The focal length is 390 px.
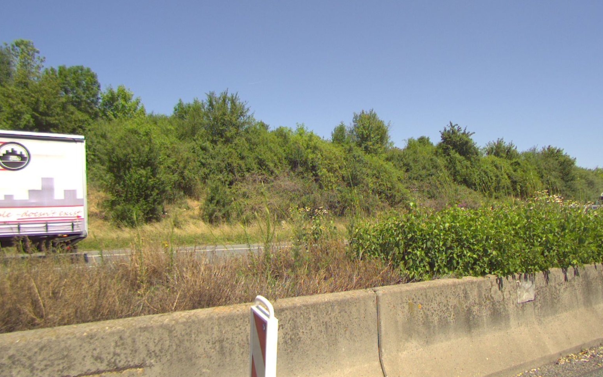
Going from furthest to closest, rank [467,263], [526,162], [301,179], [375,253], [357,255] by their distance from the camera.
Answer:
[526,162]
[301,179]
[375,253]
[357,255]
[467,263]

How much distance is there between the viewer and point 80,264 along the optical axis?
1122cm

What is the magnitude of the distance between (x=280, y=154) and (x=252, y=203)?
20.2 ft

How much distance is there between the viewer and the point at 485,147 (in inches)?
1936

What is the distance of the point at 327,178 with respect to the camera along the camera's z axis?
3080 cm

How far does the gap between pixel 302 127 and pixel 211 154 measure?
12.4 metres

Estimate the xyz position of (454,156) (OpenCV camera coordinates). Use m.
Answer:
(16.31, -3.29, 40.94)

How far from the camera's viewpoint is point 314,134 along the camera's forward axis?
3396 centimetres

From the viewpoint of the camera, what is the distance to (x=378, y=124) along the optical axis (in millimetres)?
39895

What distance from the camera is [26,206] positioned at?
11235 millimetres

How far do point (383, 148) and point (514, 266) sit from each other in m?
38.0

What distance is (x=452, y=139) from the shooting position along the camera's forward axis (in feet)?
140

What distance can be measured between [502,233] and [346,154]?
29194 millimetres

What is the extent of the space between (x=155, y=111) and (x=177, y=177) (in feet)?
36.5

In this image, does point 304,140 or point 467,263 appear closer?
point 467,263

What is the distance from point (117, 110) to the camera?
105 ft

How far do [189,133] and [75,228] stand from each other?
687 inches

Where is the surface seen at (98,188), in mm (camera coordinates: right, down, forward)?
(-6335, -12, 12168)

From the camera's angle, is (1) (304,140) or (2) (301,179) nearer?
(2) (301,179)

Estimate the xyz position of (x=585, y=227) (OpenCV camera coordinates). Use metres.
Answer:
(3.48, 0.45, 4.65)

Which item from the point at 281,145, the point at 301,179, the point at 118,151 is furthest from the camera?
the point at 281,145

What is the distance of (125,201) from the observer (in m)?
12.5

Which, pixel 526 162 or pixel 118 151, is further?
pixel 526 162
